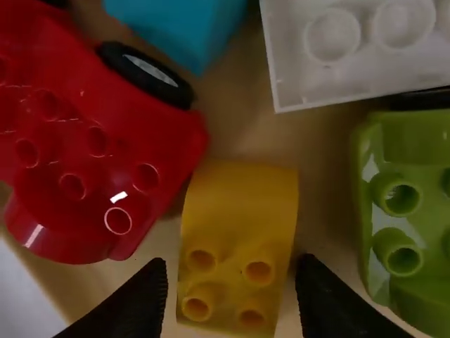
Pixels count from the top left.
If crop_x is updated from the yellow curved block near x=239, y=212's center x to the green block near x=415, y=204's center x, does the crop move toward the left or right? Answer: right
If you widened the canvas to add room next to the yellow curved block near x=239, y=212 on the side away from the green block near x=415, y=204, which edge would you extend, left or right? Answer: left
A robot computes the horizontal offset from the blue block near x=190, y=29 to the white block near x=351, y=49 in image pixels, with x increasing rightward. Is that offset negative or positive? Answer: positive
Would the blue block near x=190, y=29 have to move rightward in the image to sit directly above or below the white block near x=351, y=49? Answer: yes
